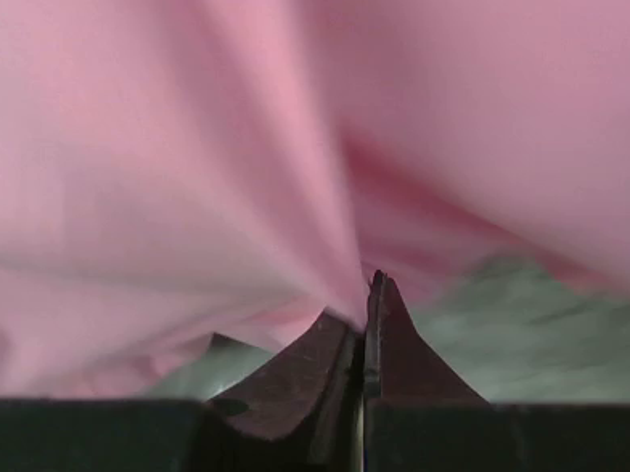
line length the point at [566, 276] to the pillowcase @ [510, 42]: 0.111 m.
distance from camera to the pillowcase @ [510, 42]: 0.230 m.
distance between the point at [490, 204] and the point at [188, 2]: 0.136 m.
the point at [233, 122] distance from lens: 0.231 m.
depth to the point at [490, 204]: 0.246 m.
